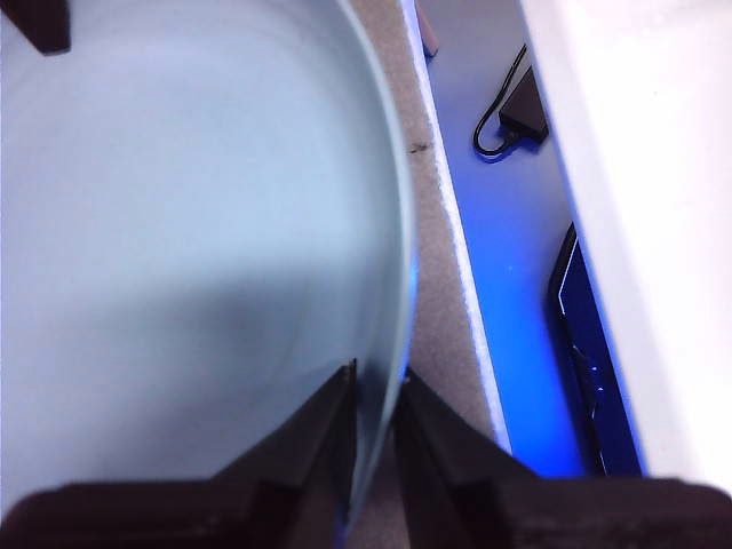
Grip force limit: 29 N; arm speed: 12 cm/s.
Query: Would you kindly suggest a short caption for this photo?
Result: Close-up from the gripper at work
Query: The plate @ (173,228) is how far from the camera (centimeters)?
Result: 18
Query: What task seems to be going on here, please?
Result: Gripping a plate by its rim
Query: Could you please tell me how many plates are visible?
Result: One plate
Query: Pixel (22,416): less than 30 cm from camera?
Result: yes
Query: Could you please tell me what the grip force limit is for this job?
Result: The grip force limit is 29 N.
